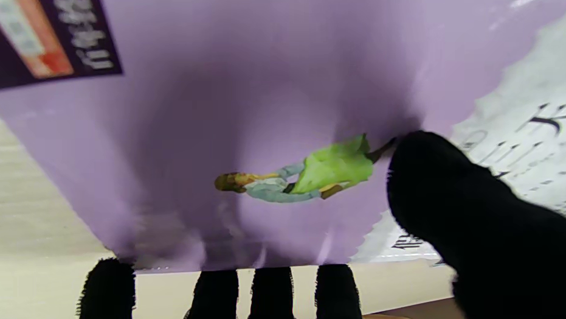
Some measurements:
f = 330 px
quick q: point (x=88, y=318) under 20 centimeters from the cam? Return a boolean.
true

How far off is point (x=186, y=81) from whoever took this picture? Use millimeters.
Maybe 74 millimeters.

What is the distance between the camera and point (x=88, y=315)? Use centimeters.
It's roughly 10.1 centimeters from the lens.

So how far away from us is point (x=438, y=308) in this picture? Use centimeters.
Close to 53.8 centimeters.

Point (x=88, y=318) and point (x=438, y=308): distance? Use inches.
About 22.7 inches, straight-line.

